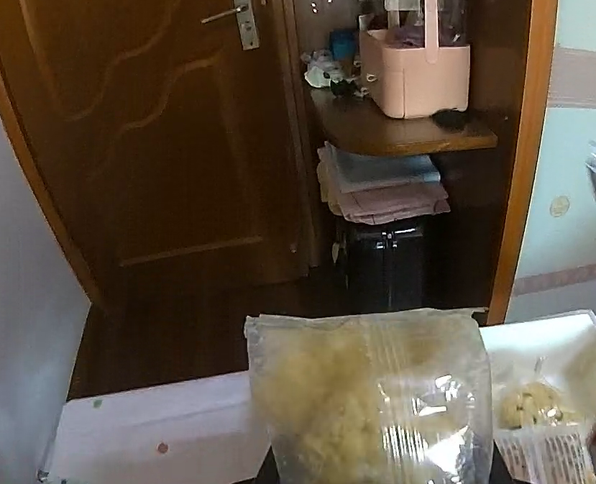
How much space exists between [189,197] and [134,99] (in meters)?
0.366

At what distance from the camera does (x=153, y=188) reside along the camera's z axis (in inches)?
53.51

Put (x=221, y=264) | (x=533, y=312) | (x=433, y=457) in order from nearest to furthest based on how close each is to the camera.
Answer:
(x=433, y=457) < (x=533, y=312) < (x=221, y=264)

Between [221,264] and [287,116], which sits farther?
[221,264]

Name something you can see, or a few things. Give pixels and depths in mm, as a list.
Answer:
- wooden door (127,62): 1115 mm

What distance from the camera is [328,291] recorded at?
1513 millimetres

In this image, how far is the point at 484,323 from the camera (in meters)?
0.968

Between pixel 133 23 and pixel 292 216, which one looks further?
pixel 292 216

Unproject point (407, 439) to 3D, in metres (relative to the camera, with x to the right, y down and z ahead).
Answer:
(0.023, 0.043, 0.087)

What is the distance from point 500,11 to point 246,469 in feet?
2.513

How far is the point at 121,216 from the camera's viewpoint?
1.412m

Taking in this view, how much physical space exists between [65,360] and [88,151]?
0.677 meters

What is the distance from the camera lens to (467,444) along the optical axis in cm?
8.8

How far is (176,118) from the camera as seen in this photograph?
123.1 cm

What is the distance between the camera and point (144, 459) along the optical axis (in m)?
0.399

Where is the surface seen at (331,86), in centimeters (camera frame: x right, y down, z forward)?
(6.9, -38.2, 103.7)

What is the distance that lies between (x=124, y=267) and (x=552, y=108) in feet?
4.620

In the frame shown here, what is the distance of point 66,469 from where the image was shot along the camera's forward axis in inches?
15.76
